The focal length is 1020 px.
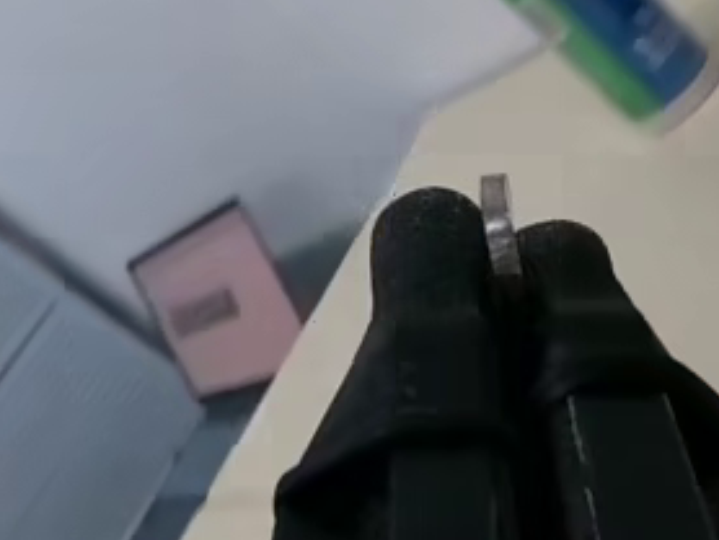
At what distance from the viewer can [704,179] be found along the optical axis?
502 millimetres

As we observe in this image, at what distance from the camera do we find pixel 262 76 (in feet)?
3.26

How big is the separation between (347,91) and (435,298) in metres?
0.89

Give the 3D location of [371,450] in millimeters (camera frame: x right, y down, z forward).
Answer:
(1, 11, 66)

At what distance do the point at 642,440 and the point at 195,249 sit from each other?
1.12m

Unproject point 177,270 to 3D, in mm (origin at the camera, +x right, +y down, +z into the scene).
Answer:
(-213, -1, 1219)

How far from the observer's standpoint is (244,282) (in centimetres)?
114.2

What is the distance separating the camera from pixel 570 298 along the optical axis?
0.272ft

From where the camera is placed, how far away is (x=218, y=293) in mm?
1184

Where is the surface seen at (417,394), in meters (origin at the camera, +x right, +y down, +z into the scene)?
(0.004, 0.008, 0.070)

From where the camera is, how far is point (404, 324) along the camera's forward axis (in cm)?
7.9

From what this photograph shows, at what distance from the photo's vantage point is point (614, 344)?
2.92 inches

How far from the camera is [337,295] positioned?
0.79 metres

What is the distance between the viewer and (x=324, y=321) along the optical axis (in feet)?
2.52
